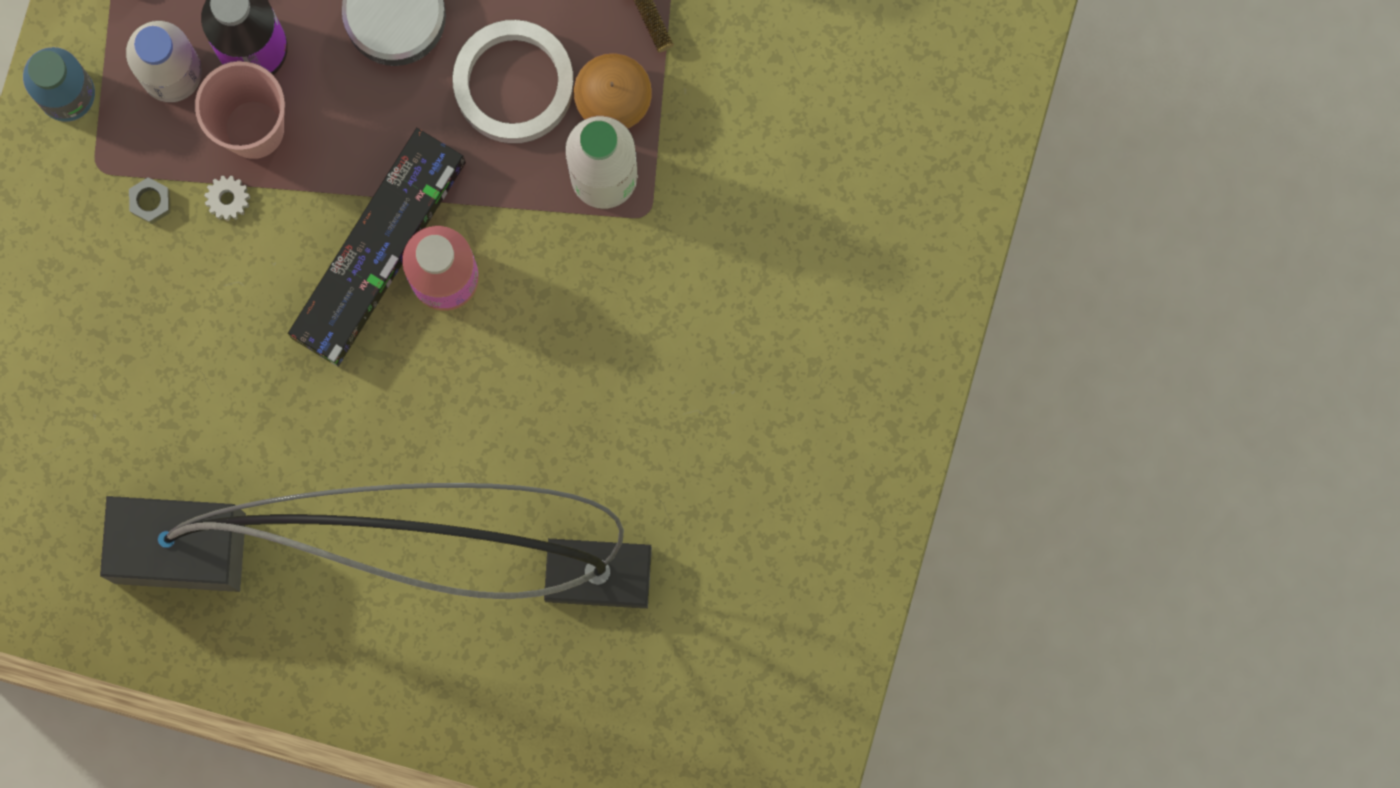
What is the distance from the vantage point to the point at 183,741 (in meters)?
4.217

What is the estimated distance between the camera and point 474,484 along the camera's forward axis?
10.735 ft

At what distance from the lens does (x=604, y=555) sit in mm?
3454

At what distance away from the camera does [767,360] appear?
11.507 ft

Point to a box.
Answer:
(376, 247)

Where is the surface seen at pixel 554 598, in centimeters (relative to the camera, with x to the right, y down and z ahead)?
(-11.9, 16.8, 345.0)

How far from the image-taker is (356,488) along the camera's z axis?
3.265 meters

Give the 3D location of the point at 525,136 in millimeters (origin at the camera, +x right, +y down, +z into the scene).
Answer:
(-145, -214, 3504)

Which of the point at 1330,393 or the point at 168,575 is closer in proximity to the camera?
the point at 168,575

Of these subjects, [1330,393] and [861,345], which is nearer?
[861,345]

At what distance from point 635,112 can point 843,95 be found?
0.182 meters

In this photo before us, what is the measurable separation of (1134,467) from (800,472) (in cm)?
83.0

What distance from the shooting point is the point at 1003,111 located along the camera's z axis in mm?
3532

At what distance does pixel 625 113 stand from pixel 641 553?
364mm

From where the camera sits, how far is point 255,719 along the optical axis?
3.473 meters

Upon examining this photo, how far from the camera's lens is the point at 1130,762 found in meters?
4.212

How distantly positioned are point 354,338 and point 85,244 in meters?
0.241
